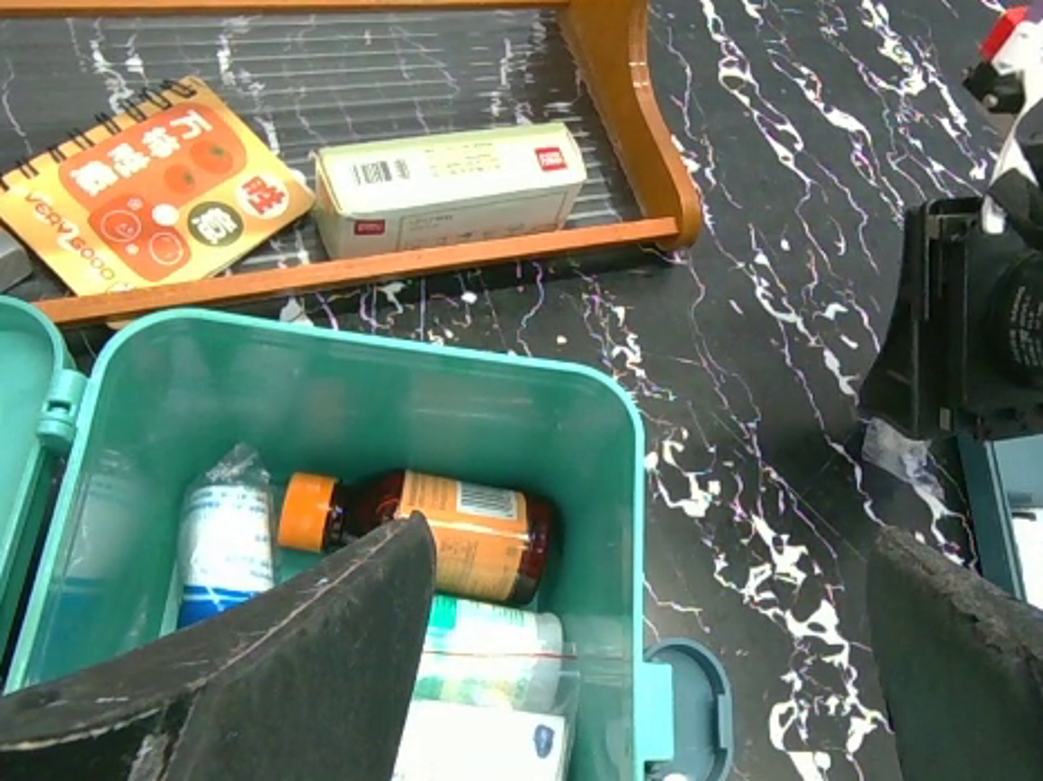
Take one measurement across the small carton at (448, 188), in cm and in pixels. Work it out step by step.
Real size ~ 4.6 cm
Opposite edges: (442, 135), (455, 241)
Apparent size = sqrt((455 - 442)**2 + (241 - 135)**2) = 107 px
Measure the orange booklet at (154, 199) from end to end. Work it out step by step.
Real size ~ 10.4 cm
Opposite edges: (44, 260), (262, 141)
Apparent size = sqrt((262 - 44)**2 + (260 - 141)**2) = 248 px
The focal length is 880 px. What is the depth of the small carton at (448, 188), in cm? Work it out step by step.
Distance = focal length * real size / apparent size = 880 * 4.6 / 107 = 37.8 cm
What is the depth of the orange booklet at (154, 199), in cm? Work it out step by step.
Distance = focal length * real size / apparent size = 880 * 10.4 / 248 = 36.9 cm
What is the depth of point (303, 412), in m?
0.300
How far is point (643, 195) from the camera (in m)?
0.474
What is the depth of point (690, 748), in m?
0.263
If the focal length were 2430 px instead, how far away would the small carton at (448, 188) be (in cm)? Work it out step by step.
Distance = focal length * real size / apparent size = 2430 * 4.6 / 107 = 104.5 cm
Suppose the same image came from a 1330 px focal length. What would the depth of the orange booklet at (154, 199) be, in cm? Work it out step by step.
Distance = focal length * real size / apparent size = 1330 * 10.4 / 248 = 55.8 cm
